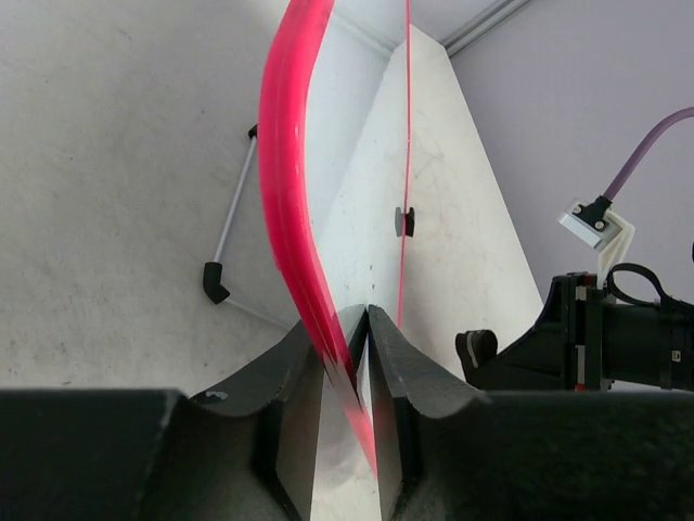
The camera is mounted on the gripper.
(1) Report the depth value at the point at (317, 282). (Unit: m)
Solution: about 0.081 meters
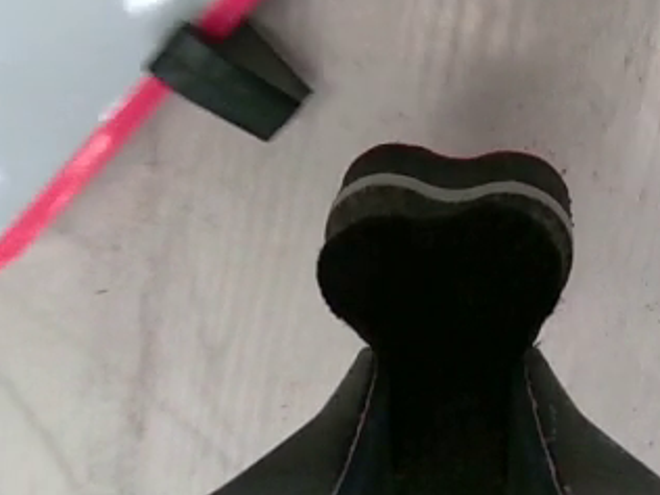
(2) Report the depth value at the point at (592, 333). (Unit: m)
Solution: about 0.199 meters
